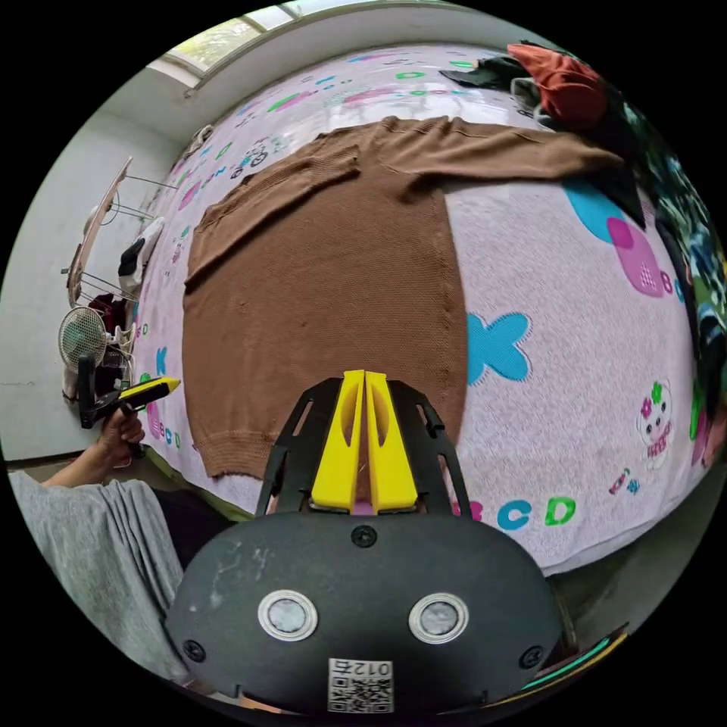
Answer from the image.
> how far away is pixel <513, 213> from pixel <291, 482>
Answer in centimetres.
33.0cm.
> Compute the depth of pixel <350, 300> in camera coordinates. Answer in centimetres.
23.2cm.
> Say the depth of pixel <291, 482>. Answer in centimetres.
6.1cm.
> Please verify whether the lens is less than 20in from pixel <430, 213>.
Yes.
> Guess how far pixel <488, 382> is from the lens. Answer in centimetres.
18.1cm.
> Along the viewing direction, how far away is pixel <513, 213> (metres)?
0.179m.
